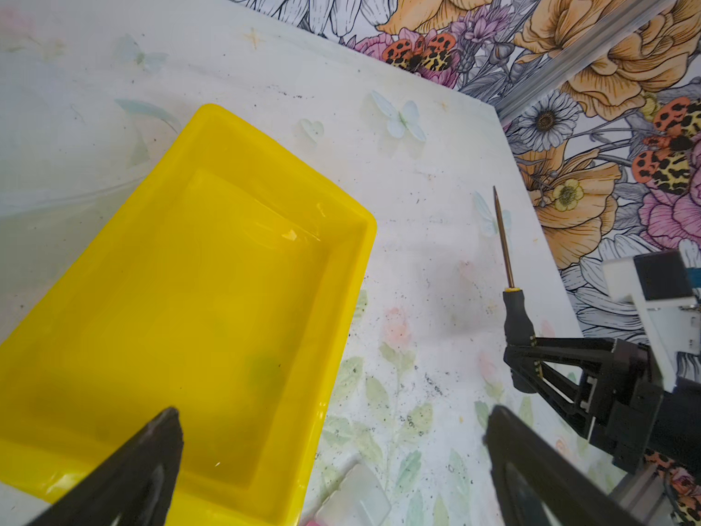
Is the fingertip distance to the screwdriver at (518, 326) shorter than 50 cm? Write 1 for yes and 0 for no.
=> 1
